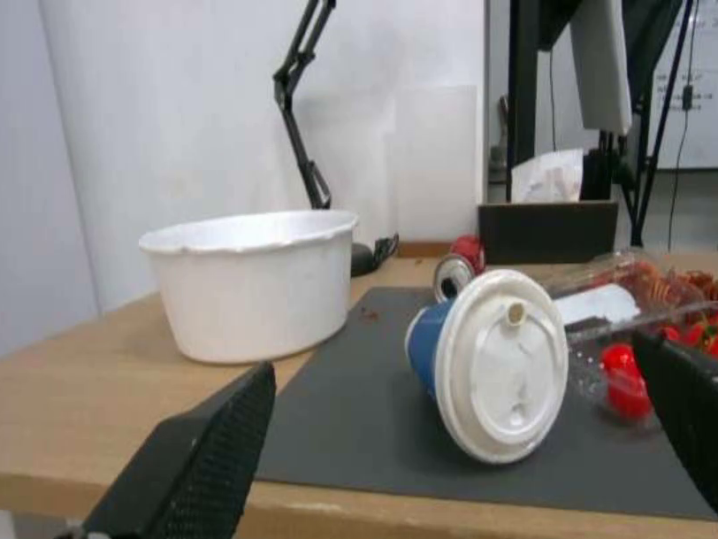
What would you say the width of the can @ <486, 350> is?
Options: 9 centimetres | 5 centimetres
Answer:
9 centimetres
